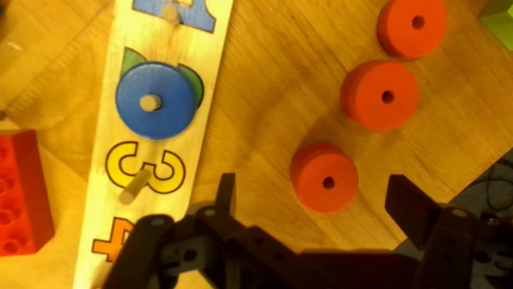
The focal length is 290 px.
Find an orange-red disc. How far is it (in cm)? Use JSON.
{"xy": [380, 90], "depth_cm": 15.6}
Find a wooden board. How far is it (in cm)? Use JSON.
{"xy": [146, 40], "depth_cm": 14.3}
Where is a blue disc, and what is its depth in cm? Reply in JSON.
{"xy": [154, 78], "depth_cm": 13.7}
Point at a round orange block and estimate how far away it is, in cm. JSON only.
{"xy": [412, 21], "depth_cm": 16.0}
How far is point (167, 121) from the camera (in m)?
0.143
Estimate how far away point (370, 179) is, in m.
0.190
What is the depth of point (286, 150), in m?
0.178
